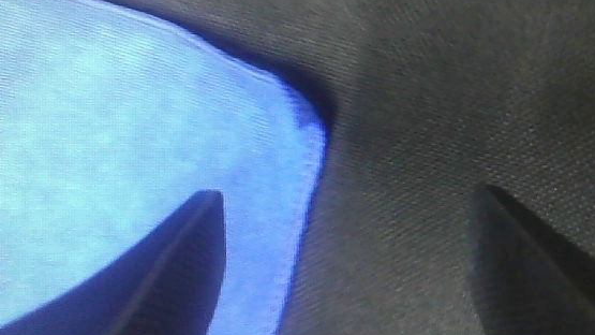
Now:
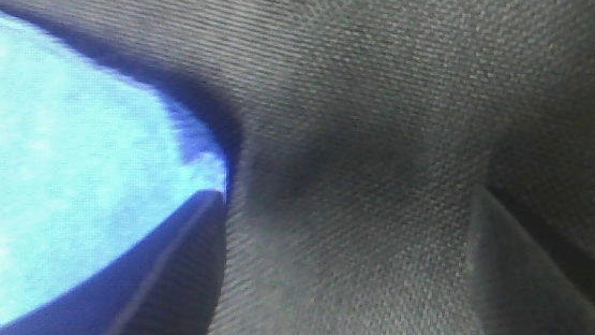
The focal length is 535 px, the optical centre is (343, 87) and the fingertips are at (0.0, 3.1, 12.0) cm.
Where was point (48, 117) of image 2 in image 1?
[183, 96]
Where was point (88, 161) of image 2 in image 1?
[212, 132]
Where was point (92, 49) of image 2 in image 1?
[220, 44]
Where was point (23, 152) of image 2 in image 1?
[160, 124]
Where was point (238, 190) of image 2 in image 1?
[331, 157]
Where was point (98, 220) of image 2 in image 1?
[218, 178]
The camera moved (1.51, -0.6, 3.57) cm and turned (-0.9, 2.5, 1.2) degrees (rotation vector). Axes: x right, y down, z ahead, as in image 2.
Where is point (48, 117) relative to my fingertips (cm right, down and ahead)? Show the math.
Match in image 1: (183, 96)
Lens distortion: small
Corrected for the turn = (183, 96) rotated by (0.9, -2.5, -1.2) degrees = (157, 91)
Disparity in x = 157 - 48 = 109 px
Pixels from centre = 157 - 343 = -186 px
Depth = (focal length · move right - pixels from centre · move ahead) / disparity = (535 · 1.51 - (-186) · 3.57) / 109 = (807.85 - (-664.02)) / 109 = 1471.87 / 109 = 13.5 cm
Right of the camera ≈ -7.3 cm
Down from the camera ≈ 0.7 cm
Offset = (right, down, depth) - fingertips = (-7.3, 0.7, 13.5) - (0.0, 3.1, 12.0) = (-7.3, -2.4, 1.5) cm
Is that point where the fingertips would close? no
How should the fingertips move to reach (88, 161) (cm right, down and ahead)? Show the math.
Match in image 1: (212, 132)
Lens distortion: small
Corrected for the turn = (212, 132) rotated by (0.9, -2.5, -1.2) degrees = (188, 127)
Disparity in x = 188 - 88 = 100 px
Pixels from centre = 188 - 343 = -155 px
Depth = (focal length · move right - pixels from centre · move ahead) / disparity = (535 · 1.51 - (-155) · 3.57) / 100 = (807.85 - (-553.35)) / 100 = 1361.2 / 100 = 13.6 cm
Right of the camera = (x - centre x) · depth / focal length = (88 - 343) · 13.6 / 535 = -6.5 cm
Down from the camera = (y - centre y) · depth / focal length = (161 - 87) · 13.6 / 535 = 1.9 cm
Offset = (right, down, depth) - fingertips = (-6.5, 1.9, 13.6) - (0.0, 3.1, 12.0) = (-6.5, -1.2, 1.6) cm
Is that point where the fingertips would close? no
